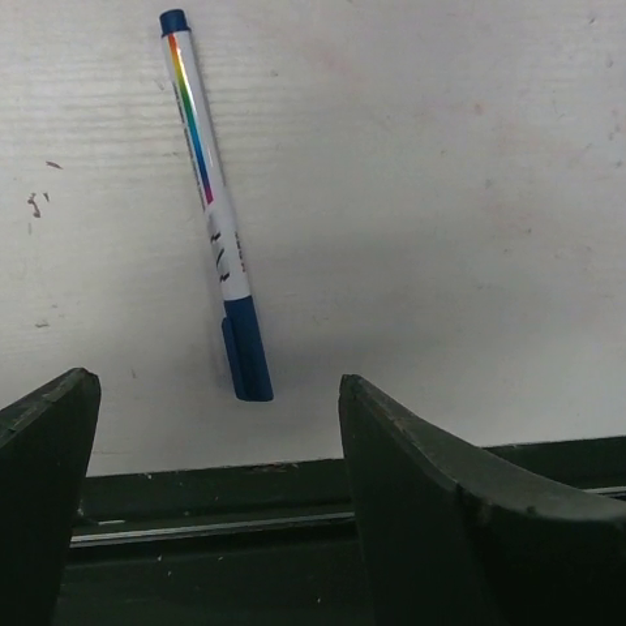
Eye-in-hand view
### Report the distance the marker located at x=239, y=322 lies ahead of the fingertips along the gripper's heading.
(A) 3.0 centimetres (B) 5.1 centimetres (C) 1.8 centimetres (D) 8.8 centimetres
(B) 5.1 centimetres

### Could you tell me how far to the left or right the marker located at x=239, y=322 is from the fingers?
0.6 centimetres to the right

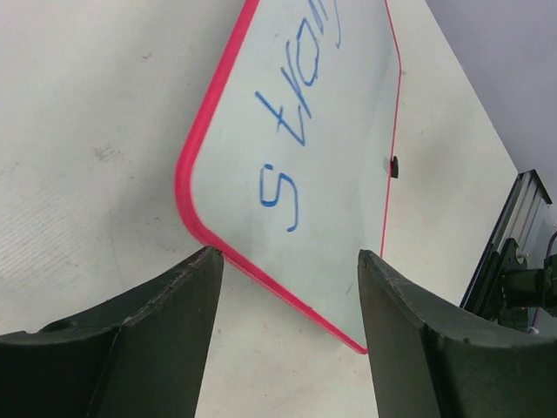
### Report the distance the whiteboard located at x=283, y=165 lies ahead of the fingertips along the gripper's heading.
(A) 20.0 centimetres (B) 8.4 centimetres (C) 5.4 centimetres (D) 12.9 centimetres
(B) 8.4 centimetres

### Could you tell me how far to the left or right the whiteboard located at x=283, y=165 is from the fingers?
0.6 centimetres to the left

